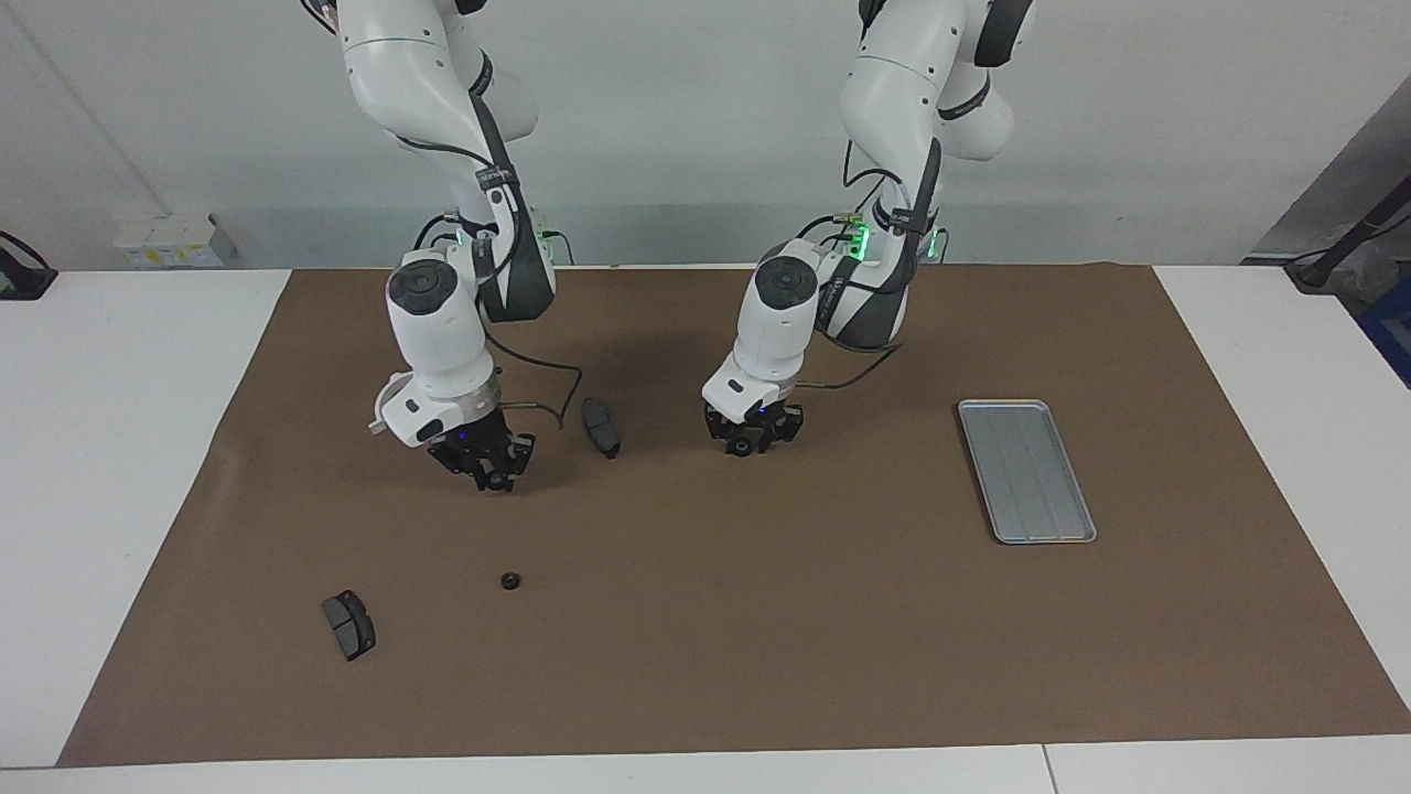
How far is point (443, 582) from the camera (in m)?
0.892
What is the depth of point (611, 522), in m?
0.945
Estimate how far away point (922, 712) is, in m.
0.807
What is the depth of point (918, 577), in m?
0.908
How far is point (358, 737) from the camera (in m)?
0.782
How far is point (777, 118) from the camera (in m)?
1.694
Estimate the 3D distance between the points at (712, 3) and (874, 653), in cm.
134.4
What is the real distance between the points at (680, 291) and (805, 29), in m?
0.761
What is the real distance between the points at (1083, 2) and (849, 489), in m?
1.294
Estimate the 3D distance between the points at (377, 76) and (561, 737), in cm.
75.7
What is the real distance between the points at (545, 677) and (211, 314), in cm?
87.8
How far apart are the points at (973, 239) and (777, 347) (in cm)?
153.5
